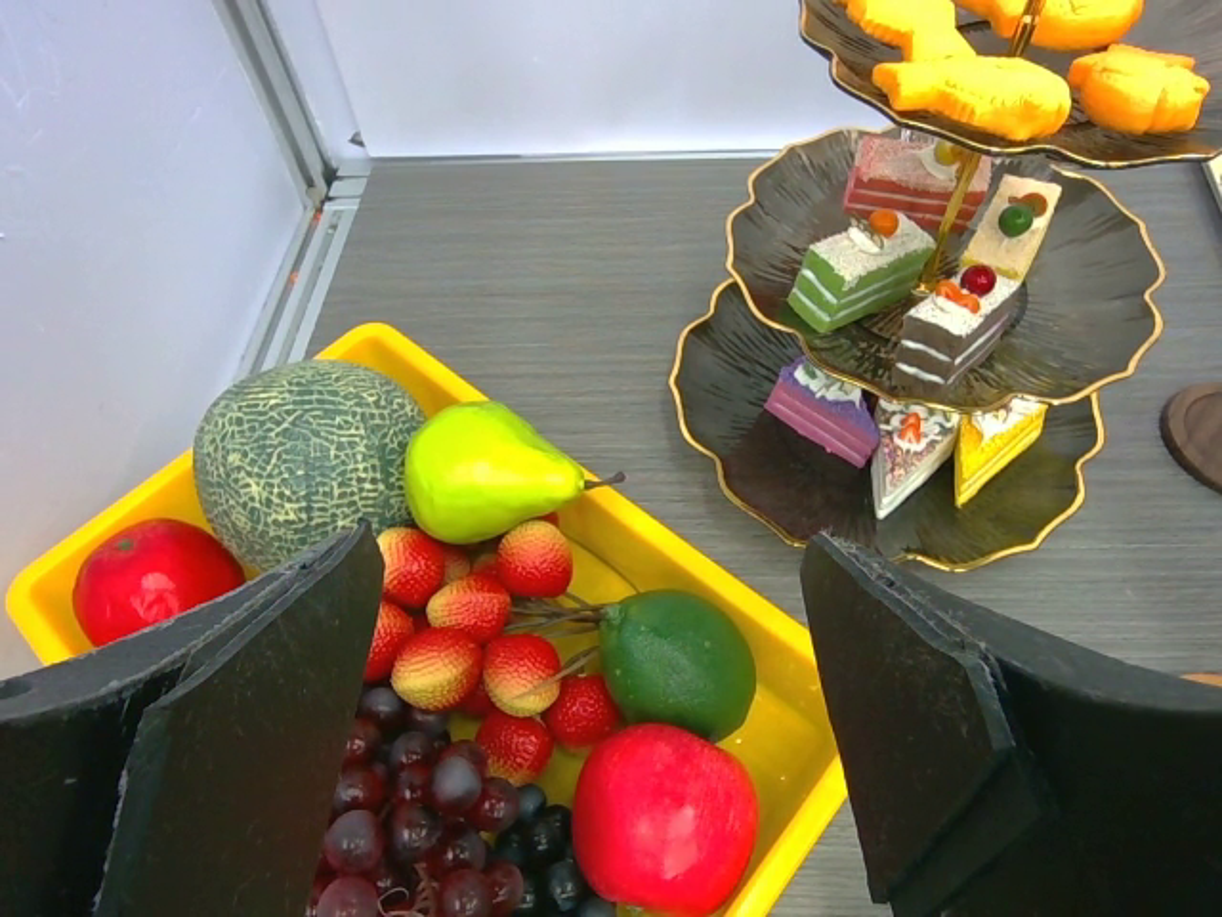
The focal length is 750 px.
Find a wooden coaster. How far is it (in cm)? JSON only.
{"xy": [1190, 425], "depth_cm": 45.7}
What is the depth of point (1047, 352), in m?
0.341
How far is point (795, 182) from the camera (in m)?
0.395
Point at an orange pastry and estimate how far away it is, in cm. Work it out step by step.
Position in the image: (1007, 96)
Edge pixels: (881, 65), (1068, 112)
Span in the image = √((1068 - 881)² + (112 - 65)²) = 193 px
Actual span ≈ 6.2 cm
Depth = focal length · actual span / span in the image = 750 · 6.2 / 193 = 24.1 cm
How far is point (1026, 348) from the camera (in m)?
0.346
